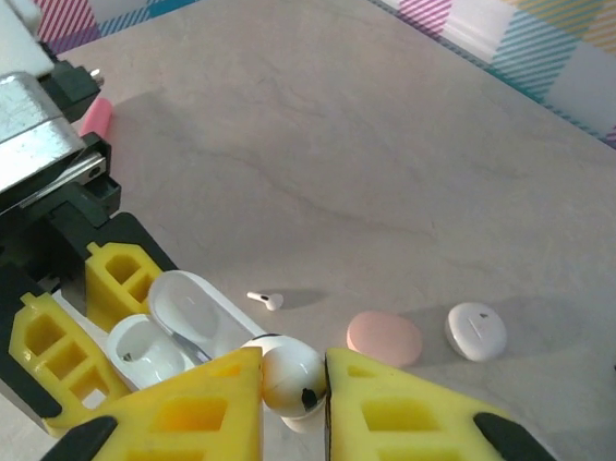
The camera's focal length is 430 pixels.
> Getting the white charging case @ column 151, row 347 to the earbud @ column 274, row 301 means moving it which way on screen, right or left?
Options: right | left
right
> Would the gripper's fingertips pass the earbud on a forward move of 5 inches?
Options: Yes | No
No
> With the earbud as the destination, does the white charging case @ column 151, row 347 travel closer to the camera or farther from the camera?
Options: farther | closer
farther
